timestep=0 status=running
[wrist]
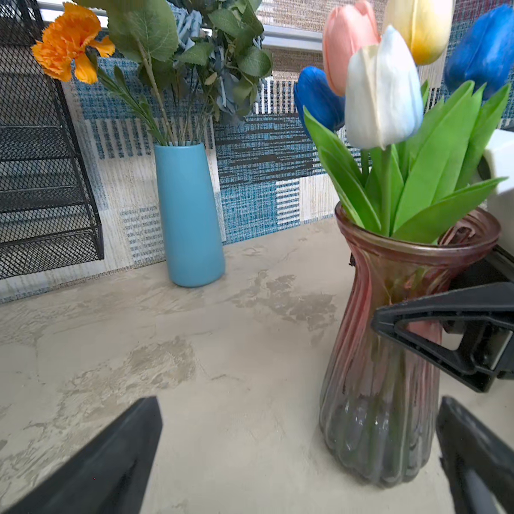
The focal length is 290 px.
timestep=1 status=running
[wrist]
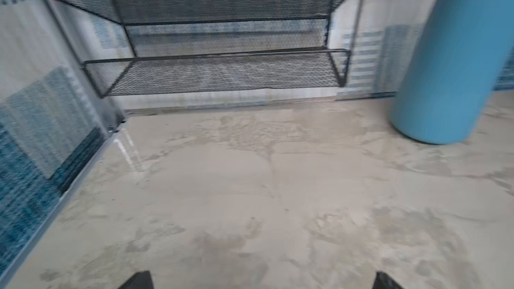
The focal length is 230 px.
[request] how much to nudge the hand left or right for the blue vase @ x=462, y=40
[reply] right: 215 mm
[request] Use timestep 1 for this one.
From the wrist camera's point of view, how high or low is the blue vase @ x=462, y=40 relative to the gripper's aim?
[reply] up: 75 mm
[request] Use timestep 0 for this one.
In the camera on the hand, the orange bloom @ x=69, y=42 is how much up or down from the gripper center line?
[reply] up: 131 mm
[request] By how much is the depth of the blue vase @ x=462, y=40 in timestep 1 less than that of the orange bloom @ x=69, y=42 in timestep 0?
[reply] 42 mm
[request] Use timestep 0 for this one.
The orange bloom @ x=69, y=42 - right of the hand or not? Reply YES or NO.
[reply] NO
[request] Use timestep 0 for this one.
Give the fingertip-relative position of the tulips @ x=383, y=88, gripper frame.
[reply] right: 38 mm / up: 90 mm / forward: 72 mm
